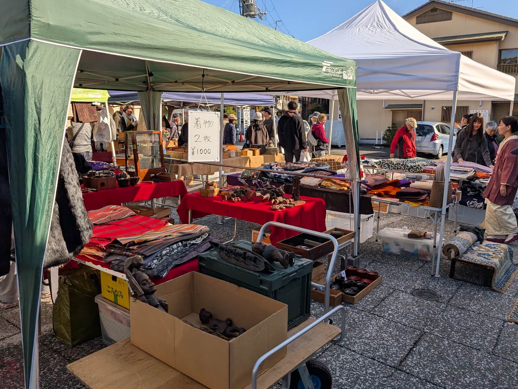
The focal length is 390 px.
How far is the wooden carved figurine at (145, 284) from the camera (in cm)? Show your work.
Opposite edges: (135, 255), (166, 312)
Physical span ≈ 34.2 cm
Span in pixels = √((166 - 135)² + (312 - 255)²) = 65 px
Distance = focal length × physical span / span in pixels = 390 × 34.2 / 65 = 205.2 cm
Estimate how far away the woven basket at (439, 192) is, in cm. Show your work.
Opposite edges: (440, 181), (440, 207)
Physical span ≈ 31.2 cm
Span in pixels = 207 - 181 = 26 px
Distance = focal length × physical span / span in pixels = 390 × 31.2 / 26 = 468.0 cm
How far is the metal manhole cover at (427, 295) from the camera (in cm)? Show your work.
Opposite edges: (411, 291), (440, 298)
Physical span ≈ 31.1 cm
Span in pixels = √((440 - 411)² + (298 - 291)²) = 30 px
Distance = focal length × physical span / span in pixels = 390 × 31.1 / 30 = 404.3 cm
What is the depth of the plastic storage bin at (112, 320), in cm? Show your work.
Opposite edges: (100, 294), (110, 345)
Physical span ≈ 39.0 cm
Span in pixels = √((110 - 100)² + (345 - 294)²) = 52 px
Distance = focal length × physical span / span in pixels = 390 × 39.0 / 52 = 292.5 cm
